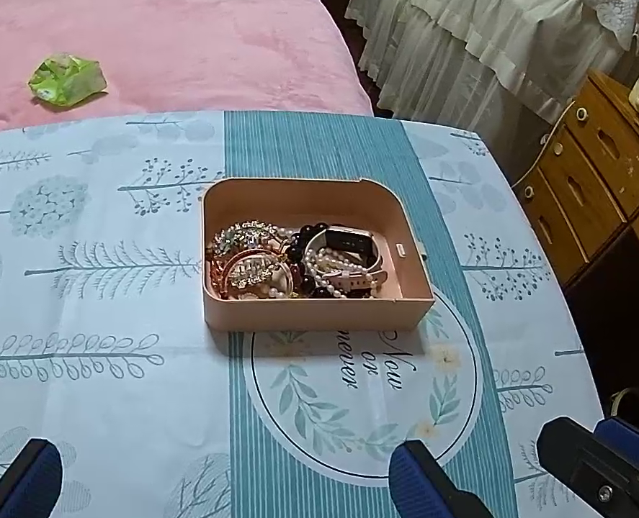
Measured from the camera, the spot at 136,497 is 24.3 cm away.
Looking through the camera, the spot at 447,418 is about 33.0 cm away.
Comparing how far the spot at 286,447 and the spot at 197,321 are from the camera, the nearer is the spot at 286,447.
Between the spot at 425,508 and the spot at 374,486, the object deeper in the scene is the spot at 374,486.
